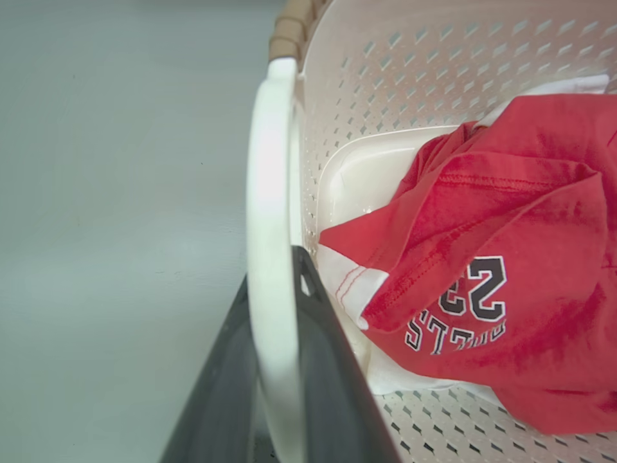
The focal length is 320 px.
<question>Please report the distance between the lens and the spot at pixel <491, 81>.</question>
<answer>0.194 meters</answer>
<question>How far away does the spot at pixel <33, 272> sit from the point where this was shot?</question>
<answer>0.308 meters</answer>
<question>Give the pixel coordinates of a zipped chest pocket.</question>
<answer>not in this picture</answer>
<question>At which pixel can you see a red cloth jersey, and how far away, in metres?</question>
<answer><509, 256>, 0.161 meters</answer>
